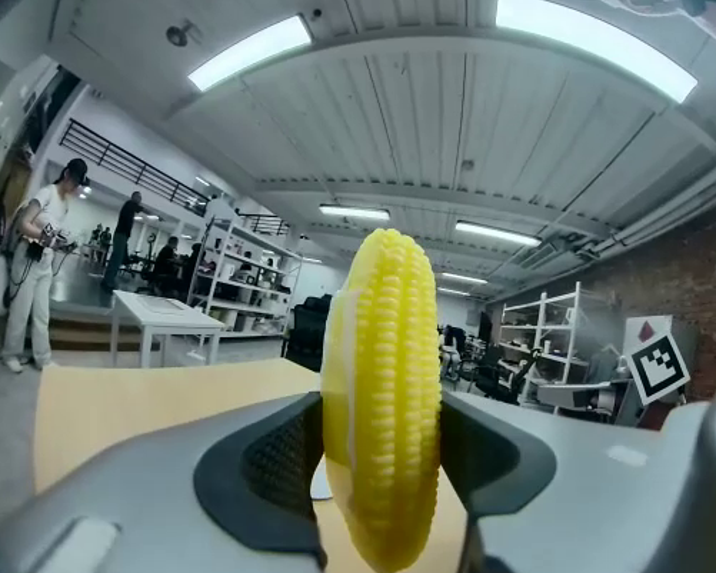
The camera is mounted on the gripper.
Please tell me the depth of the spot at pixel <392, 203> as seen from the camera. Answer in metres. Reply in plain English.
The z-distance from the camera to the spot at pixel <392, 203> is 3.30 meters.

Which is nearer to the camera, would you say: the spot at pixel <277, 205> or the spot at pixel <319, 252>? Reply in plain English.
Between the spot at pixel <277, 205> and the spot at pixel <319, 252>, the lens is nearest to the spot at pixel <277, 205>.

From where this photo was taken, how far away is the spot at pixel <266, 349> in metres? Reply in plain English.
The spot at pixel <266, 349> appears at a camera distance of 3.54 meters.

